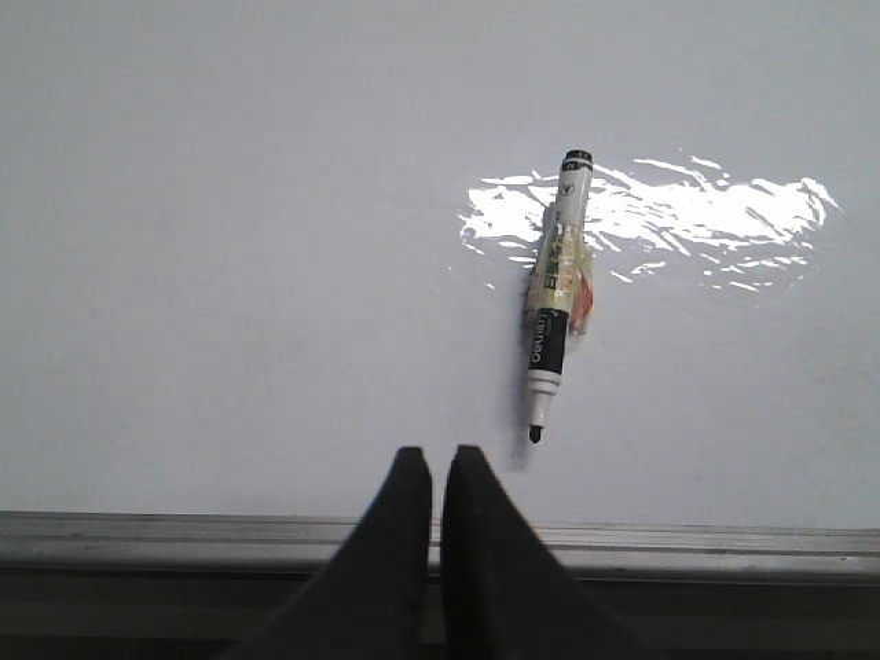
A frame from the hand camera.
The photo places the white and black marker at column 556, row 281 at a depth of 298 millimeters.
